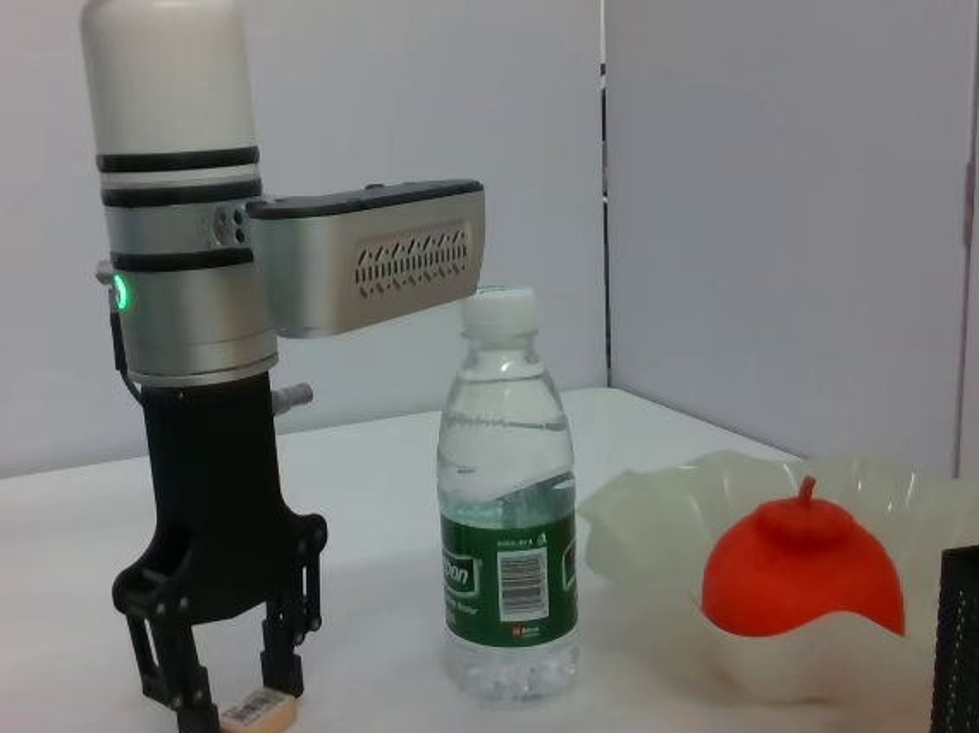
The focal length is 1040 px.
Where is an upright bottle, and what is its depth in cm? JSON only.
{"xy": [510, 511], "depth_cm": 42.9}
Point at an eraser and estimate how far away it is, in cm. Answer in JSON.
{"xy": [258, 721], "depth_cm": 43.0}
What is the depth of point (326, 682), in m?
0.483
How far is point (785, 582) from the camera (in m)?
0.449
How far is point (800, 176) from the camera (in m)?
0.725
